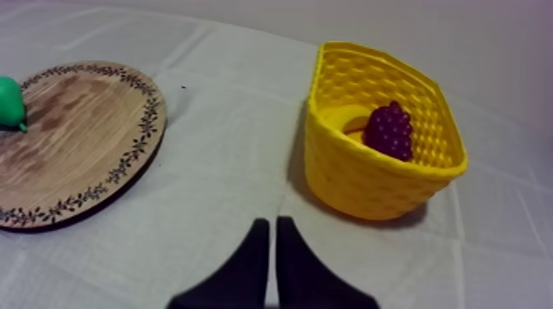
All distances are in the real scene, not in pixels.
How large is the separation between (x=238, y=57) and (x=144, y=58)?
6.30 inches

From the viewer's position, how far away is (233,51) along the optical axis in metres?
0.536

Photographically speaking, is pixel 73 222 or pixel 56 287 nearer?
pixel 56 287

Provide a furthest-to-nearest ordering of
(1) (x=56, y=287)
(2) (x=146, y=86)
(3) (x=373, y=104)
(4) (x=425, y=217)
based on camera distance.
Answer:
(3) (x=373, y=104) > (2) (x=146, y=86) > (4) (x=425, y=217) > (1) (x=56, y=287)

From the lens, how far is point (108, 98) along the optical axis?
38.4 cm

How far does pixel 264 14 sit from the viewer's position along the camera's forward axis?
59.9cm

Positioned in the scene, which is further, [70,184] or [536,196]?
[536,196]

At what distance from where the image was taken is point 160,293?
237 millimetres

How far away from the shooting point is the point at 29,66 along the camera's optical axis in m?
0.405

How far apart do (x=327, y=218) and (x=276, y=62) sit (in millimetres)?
311

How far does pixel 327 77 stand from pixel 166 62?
25.9 centimetres

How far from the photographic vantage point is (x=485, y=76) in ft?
1.934

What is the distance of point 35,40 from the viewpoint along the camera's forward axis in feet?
1.513

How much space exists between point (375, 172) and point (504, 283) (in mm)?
249

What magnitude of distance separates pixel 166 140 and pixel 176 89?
0.105 meters

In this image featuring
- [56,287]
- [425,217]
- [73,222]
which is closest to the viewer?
[56,287]

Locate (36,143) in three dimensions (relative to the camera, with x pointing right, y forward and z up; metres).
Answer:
(-0.308, 0.308, 0.015)

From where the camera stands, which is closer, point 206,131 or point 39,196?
point 39,196

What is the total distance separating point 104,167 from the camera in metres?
0.304

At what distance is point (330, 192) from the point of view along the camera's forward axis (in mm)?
320

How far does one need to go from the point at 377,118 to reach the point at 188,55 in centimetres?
32.5

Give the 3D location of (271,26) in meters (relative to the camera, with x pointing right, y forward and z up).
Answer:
(-0.027, 0.610, 0.262)

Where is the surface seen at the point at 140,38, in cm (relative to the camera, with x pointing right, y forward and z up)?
(-26.7, 51.6, 21.7)
